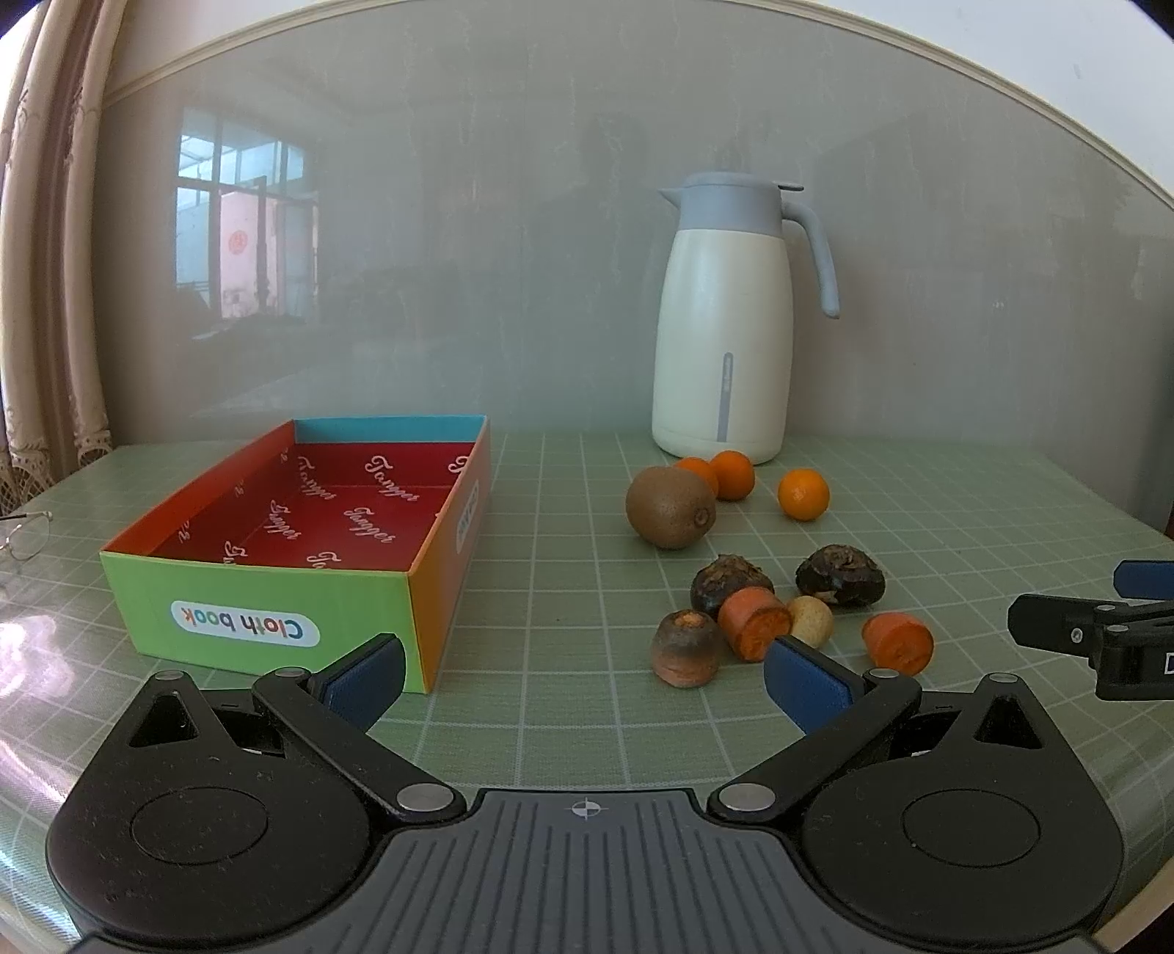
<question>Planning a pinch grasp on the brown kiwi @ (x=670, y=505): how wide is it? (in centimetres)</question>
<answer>5.6</answer>
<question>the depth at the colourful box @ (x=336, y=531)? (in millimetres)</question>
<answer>347</answer>
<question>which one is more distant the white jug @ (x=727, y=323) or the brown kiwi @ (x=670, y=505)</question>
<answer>white jug</answer>
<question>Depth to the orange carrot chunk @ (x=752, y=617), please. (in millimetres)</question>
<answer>230</answer>
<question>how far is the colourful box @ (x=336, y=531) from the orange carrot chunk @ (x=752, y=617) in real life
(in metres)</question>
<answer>0.271</answer>
